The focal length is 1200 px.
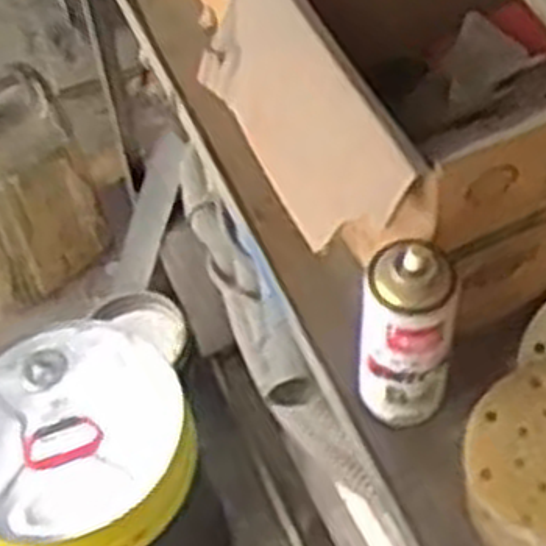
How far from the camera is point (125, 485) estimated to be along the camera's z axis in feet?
4.347

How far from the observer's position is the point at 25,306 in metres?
1.867

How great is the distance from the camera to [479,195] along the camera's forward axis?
2.702 feet

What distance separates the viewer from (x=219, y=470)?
1.656m

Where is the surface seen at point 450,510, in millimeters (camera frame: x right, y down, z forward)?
(129, 171, 886)

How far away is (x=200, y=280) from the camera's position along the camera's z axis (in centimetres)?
167.0

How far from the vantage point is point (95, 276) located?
73.39 inches

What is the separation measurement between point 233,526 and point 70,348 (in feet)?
1.243

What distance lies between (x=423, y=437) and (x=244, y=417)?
2.085 feet

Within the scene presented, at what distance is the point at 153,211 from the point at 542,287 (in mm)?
898

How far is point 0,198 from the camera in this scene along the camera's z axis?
5.416 feet

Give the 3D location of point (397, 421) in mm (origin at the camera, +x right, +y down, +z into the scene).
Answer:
(93, 110, 906)

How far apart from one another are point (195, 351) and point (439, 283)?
2.846 ft

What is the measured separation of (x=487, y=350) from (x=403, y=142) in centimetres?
25.0

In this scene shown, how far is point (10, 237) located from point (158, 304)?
226 millimetres

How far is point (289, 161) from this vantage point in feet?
2.929

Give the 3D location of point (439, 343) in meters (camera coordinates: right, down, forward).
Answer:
(0.116, 0.049, 0.842)

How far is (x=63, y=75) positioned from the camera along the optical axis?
2.134 m
